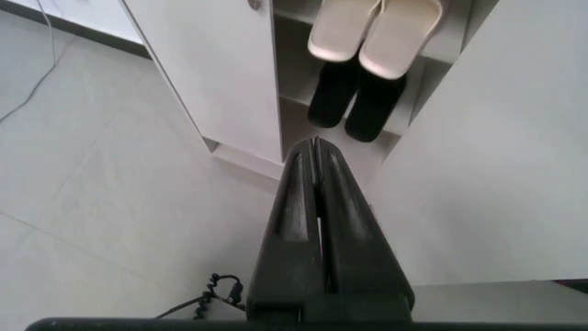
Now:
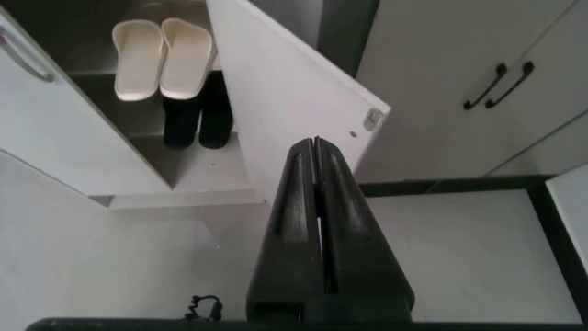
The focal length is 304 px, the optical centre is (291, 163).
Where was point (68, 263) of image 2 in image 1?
[159, 191]
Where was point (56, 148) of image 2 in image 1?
[208, 82]
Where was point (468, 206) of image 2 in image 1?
out of view
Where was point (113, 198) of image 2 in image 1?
[219, 145]
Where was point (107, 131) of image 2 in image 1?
[269, 83]
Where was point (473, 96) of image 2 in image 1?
out of view
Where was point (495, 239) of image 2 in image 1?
out of view
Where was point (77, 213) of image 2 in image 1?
[181, 148]
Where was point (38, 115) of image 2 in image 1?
[216, 43]
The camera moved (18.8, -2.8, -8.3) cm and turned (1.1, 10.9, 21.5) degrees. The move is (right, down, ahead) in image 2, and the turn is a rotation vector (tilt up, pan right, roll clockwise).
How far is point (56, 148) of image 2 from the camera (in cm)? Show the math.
Match in image 1: (208, 82)
Lens distortion: small
Without the rotation = (208, 82) rotated by (-1.1, -10.9, -21.5) degrees = (118, 132)
Disparity in x = 118 - 56 = 62 px
Pixels from centre = 118 - 291 = -173 px
Depth = (focal length · move right - pixels from centre · move ahead) / disparity = (304 · 18.8 - (-173) · (-8.3)) / 62 = (5715.2 - 1435.9) / 62 = 4279.3 / 62 = 69.0 cm
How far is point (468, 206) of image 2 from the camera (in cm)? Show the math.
Match in image 1: out of view, so can't triangulate
Depth ≈ 114.7 cm
